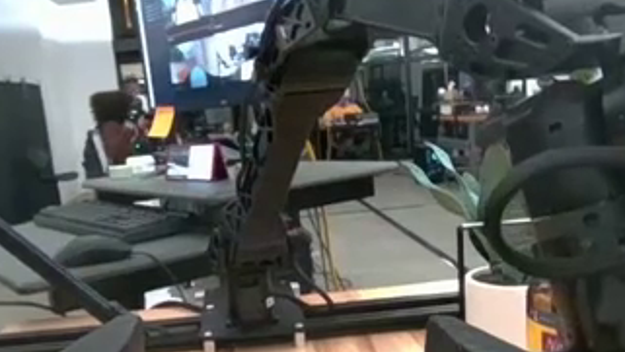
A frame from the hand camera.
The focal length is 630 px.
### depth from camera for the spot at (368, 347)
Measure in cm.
72.4cm

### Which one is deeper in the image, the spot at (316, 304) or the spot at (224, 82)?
the spot at (224, 82)

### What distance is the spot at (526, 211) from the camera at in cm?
32.0cm

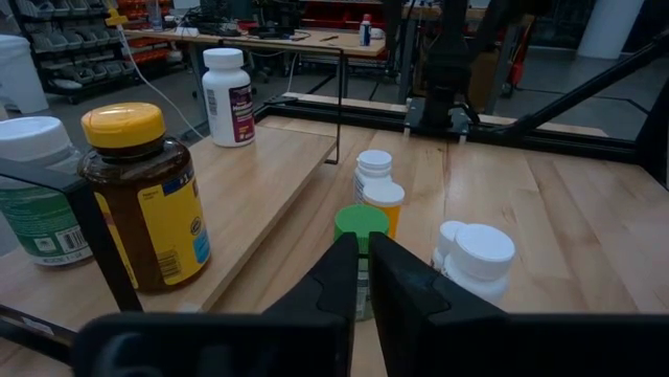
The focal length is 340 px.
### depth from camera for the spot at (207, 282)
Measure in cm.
27.9cm

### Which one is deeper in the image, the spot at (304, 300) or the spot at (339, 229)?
the spot at (339, 229)

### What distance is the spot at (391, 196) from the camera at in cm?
36.1cm

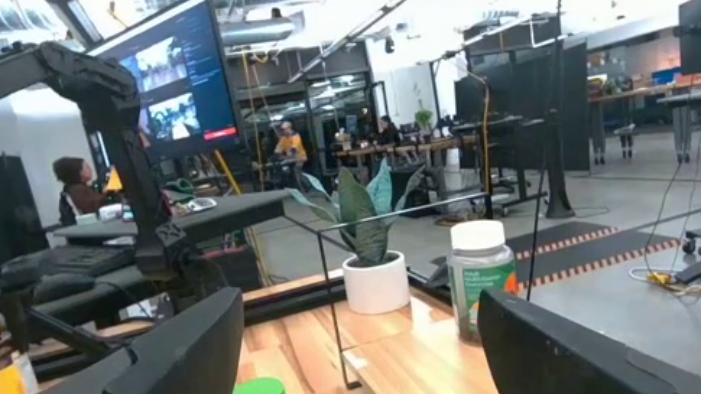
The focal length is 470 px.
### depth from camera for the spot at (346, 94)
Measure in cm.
507.7cm

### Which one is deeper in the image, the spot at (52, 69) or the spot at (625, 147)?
the spot at (625, 147)

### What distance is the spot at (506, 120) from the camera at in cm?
362.9cm

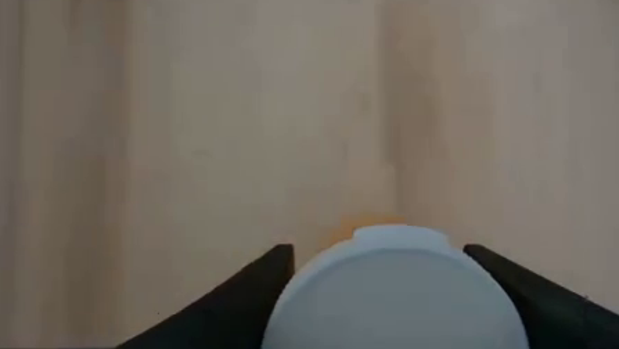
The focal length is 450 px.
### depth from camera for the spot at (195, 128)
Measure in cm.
19.5cm

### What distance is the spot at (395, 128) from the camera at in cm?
18.9cm

